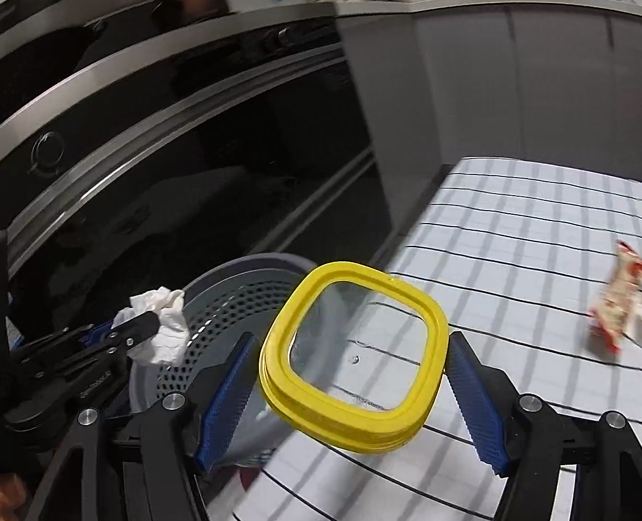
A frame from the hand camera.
**Please report the distance between the lens and the surface at [492, 91]. In centimetres, please. No need to be exact. Say it as you would aloud.**
Ninety-one centimetres.

**Which is the far one, the surface at [304, 145] or the surface at [456, 8]?**
The surface at [456, 8].

**depth from camera for the surface at [556, 73]
In centimetres, please. No need to be exact. Say it as you would aloud.**
Seventy centimetres.

**Please tell me the depth of the surface at [153, 169] as seen from the camera. In centimetres, please. No need to be exact. Say it as you would aloud.**
Forty-one centimetres.

**depth of the surface at [403, 178]
In centimetres, please. No need to be exact. Say it as you would aloud.**
One hundred centimetres.

**The surface at [456, 8] and the surface at [492, 91]: distance (centimetres)? No need to be exact. Say it as you would aloud.**
Thirty-four centimetres.

**Could you check if the surface at [577, 58] is closer to the camera than 200 centimetres? Write 1 for yes and 0 for no.**
1

**Determine the distance from the surface at [403, 178] to the surface at [153, 169]. In centimetres, please. No need to be exact. Say it as you would aloud.**
Seventy-nine centimetres.

